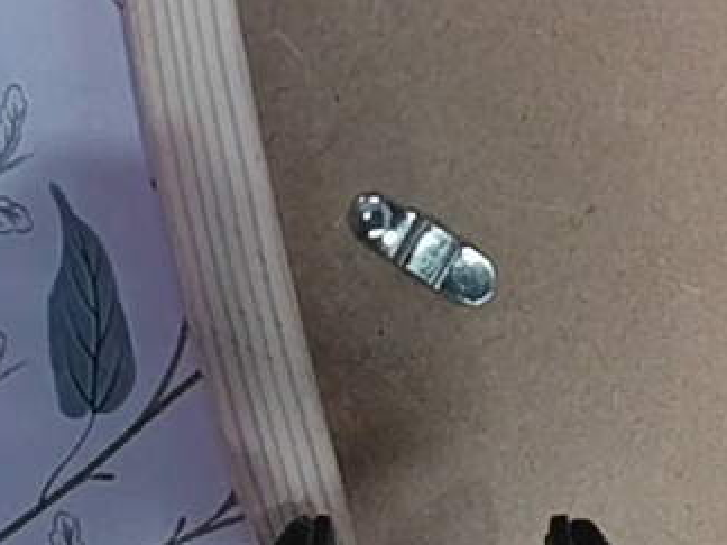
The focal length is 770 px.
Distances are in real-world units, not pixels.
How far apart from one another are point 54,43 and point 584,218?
0.290 ft

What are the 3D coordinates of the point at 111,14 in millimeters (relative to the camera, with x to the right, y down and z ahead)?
(-39, -38, 108)

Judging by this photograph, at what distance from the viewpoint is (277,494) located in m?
0.104

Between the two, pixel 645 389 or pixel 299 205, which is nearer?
pixel 299 205

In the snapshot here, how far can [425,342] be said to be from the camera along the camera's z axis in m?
0.116

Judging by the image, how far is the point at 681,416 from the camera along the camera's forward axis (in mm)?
133

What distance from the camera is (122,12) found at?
108 mm

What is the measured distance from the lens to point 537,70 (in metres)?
0.116

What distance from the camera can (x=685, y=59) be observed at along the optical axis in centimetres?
12.5

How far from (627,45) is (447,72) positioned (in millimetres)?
35

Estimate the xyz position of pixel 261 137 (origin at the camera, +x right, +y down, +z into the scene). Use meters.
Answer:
(-0.014, -0.018, 0.104)

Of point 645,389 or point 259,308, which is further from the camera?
point 645,389

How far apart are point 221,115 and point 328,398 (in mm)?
44

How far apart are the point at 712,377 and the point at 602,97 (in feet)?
0.192

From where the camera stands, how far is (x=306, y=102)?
106mm

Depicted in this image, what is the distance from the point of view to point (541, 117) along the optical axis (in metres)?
0.117

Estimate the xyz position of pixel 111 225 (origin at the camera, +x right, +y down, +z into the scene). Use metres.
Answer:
(-0.038, -0.006, 0.112)

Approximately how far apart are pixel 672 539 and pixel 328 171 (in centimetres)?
9.8

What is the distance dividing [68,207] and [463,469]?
7.4 centimetres

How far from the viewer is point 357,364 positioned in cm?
11.3
